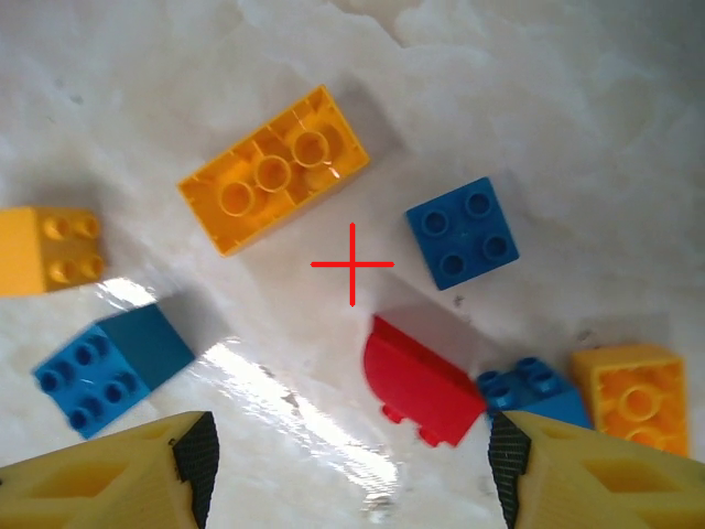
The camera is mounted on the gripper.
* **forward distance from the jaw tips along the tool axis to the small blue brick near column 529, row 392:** 5 centimetres
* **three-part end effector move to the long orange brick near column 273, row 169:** 3 centimetres to the left, 4 centimetres up, 9 centimetres forward
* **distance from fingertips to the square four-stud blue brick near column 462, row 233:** 9 centimetres
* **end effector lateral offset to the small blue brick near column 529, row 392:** 6 centimetres to the right
